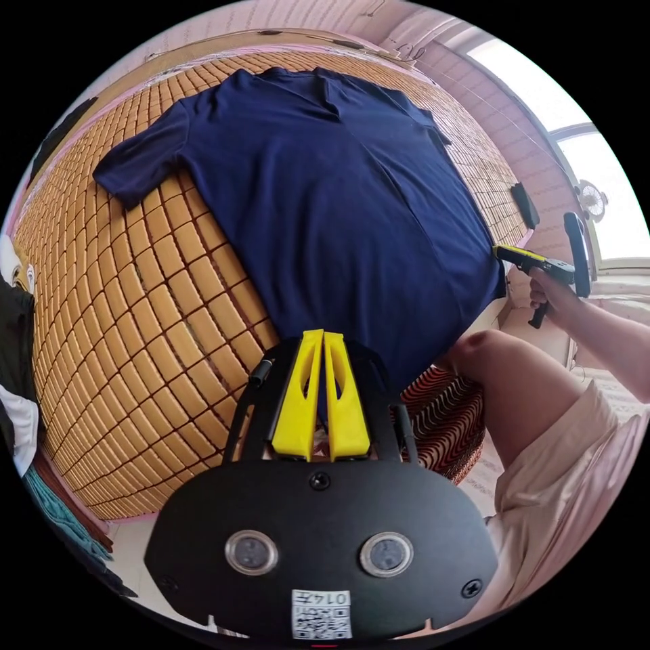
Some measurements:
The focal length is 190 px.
What distance separates point (x=326, y=284) from the camera? Answer in a sentence.
Point (x=326, y=284) sits about 17.3 cm away.
Quick one: depth of point (x=277, y=185)? Tell me briefly.
Roughly 15.3 cm from the viewpoint.
I want to know how far point (x=342, y=288) is from the camera. Tell me briefly.
Close to 17.8 cm.
